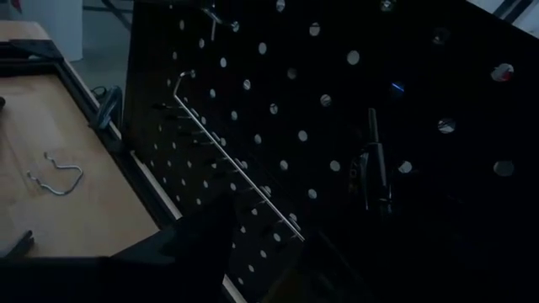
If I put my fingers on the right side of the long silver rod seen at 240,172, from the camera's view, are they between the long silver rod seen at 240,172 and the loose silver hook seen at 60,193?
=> no
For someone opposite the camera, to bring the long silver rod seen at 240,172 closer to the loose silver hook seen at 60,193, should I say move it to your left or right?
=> right
